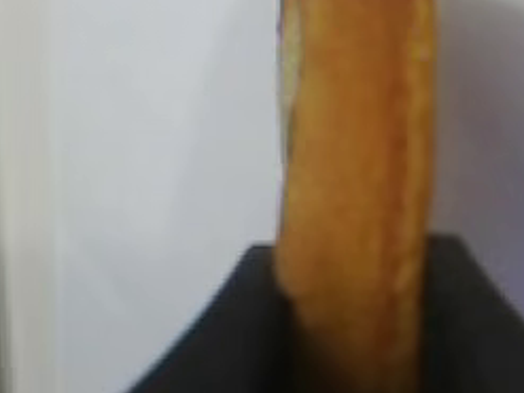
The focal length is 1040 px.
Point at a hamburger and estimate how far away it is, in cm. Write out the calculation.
Location: (357, 185)
Edges: (274, 250), (423, 255)
Apparent span = √((423 − 274)² + (255 − 250)²) = 149 px
Actual span ≈ 1.5 cm
Depth = focal length × actual span ÷ apparent span = 1040 × 1.5 ÷ 149 = 10.5 cm
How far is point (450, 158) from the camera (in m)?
0.186
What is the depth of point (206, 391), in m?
0.084
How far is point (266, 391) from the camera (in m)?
0.089
